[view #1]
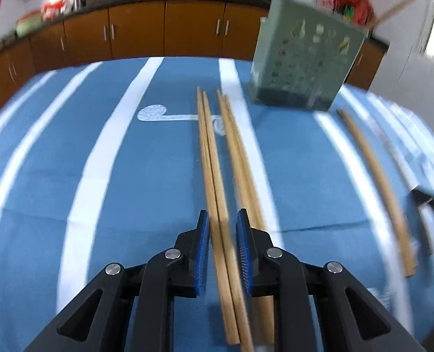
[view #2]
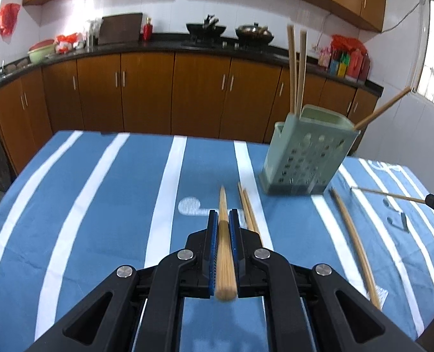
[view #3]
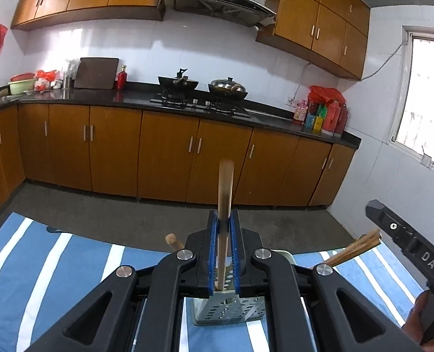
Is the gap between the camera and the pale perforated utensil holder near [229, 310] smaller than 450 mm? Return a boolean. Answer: True
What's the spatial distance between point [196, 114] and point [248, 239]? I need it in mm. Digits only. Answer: 1215
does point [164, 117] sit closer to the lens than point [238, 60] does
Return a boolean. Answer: True
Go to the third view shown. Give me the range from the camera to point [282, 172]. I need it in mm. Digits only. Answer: 1574
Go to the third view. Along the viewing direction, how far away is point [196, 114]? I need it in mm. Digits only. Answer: 1220
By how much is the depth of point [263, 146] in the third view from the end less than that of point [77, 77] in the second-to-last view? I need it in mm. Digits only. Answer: 862
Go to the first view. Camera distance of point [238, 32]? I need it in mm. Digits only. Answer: 1054
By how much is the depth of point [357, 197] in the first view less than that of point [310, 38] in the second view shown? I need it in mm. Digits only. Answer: 1337
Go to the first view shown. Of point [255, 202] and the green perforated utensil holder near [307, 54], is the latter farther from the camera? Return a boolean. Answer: True
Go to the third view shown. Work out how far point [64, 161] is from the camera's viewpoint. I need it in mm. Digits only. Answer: 1172
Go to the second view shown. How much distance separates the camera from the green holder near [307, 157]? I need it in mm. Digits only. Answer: 276
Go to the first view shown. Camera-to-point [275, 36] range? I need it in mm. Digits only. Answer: 168
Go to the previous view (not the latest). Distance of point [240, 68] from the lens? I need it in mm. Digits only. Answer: 1204
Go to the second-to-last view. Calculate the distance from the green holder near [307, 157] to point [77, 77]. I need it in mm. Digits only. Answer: 1562
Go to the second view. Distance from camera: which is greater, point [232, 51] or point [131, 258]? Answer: point [232, 51]
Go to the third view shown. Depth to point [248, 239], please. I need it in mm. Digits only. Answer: 93
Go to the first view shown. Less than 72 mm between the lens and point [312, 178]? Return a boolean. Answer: False
